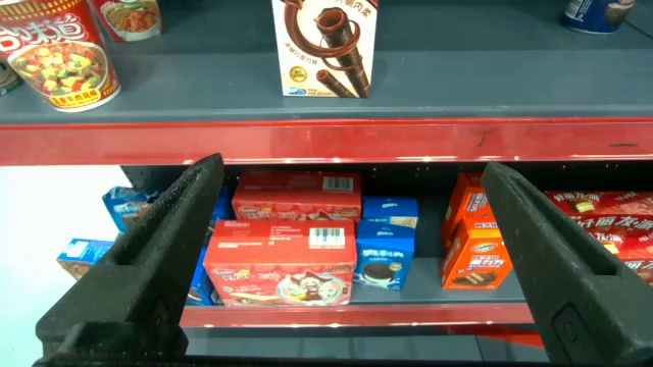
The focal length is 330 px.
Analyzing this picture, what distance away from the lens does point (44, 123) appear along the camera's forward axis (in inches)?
11.64

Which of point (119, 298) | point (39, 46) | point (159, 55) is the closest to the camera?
point (119, 298)

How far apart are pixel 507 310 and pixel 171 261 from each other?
0.67 m

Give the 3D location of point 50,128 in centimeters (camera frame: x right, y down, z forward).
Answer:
(-24.6, -5.3, 29.2)

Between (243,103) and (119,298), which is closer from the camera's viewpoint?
(119,298)

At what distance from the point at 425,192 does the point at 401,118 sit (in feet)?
1.62

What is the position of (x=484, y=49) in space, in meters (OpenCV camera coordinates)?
(0.185, -0.163, 0.388)

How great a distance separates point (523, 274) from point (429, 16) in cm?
43.6

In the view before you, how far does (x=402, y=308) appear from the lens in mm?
594

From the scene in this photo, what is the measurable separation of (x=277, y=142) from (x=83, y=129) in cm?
17.4

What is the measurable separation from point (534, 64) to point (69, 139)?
47.8 cm

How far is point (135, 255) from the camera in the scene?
8.2cm

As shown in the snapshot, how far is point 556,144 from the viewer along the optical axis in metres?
0.29

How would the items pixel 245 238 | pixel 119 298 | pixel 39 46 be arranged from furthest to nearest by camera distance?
pixel 245 238 > pixel 39 46 > pixel 119 298

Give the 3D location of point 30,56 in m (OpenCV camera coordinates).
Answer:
(-0.233, -0.104, 0.259)

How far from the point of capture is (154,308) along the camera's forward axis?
7.7 centimetres

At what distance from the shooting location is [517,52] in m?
0.38

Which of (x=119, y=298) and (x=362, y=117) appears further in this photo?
(x=362, y=117)

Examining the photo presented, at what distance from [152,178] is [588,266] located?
666mm

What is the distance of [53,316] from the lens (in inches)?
2.61

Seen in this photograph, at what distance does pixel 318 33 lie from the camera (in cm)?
27.6

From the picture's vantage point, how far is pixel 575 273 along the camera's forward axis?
0.259ft

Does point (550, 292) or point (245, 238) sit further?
point (245, 238)
